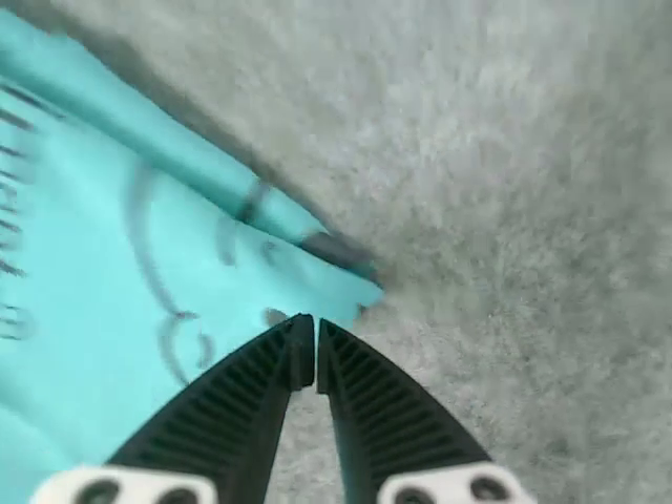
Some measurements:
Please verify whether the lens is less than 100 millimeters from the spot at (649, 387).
no
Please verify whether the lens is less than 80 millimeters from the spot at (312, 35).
no
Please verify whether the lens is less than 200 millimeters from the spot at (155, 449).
yes
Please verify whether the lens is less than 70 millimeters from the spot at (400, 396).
no
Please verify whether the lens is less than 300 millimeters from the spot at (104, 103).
yes
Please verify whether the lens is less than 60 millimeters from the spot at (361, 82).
no
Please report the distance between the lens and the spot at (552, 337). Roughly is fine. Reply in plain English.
In camera coordinates, the spot at (552, 337) has a depth of 169 millimeters.
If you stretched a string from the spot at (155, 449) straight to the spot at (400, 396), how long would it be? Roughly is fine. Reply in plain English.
The 3D distance between the spot at (155, 449) and the spot at (400, 396) comes to 48 millimeters.
